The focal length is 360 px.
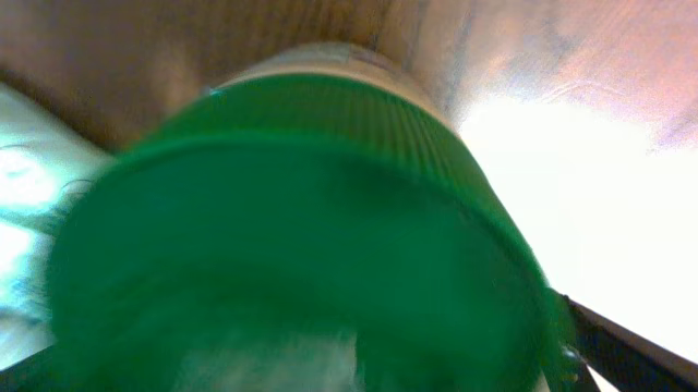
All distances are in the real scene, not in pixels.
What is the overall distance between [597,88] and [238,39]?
0.108 metres

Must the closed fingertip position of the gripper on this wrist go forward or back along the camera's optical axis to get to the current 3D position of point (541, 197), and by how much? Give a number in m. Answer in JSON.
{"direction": "forward", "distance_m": 0.028}

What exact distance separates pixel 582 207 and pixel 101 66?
0.166 metres

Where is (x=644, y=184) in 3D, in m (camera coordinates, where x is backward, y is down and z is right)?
(-0.119, -0.003, 0.101)

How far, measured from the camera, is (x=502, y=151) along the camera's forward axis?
0.381 ft

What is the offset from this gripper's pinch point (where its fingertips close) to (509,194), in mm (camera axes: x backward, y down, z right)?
(-28, -35, 57)

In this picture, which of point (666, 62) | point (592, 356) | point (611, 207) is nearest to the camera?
point (592, 356)

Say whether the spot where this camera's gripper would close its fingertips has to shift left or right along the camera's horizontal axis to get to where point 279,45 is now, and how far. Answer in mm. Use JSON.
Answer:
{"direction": "left", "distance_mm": 19}

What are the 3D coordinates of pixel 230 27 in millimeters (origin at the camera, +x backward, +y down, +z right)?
(-102, -48, -33)

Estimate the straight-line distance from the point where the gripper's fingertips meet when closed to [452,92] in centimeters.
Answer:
7.5

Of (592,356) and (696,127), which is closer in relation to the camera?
(592,356)

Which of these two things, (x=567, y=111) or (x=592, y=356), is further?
(x=567, y=111)

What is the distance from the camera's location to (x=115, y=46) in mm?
105

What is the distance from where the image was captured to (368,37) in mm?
102

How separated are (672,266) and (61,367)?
188mm

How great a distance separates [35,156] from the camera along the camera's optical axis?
0.105m

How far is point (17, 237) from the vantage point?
11.2 cm

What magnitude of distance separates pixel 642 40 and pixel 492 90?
4.2cm

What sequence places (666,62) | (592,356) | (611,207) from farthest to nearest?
(611,207) > (666,62) > (592,356)

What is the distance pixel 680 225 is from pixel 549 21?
0.091m

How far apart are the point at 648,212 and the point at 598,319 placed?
76mm

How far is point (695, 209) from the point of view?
12.2 centimetres

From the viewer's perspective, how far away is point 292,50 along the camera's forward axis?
102 mm

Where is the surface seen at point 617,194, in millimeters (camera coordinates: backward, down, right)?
(-121, 0, 94)

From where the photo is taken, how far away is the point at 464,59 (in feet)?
0.339

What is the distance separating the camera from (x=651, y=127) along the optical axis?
0.110m
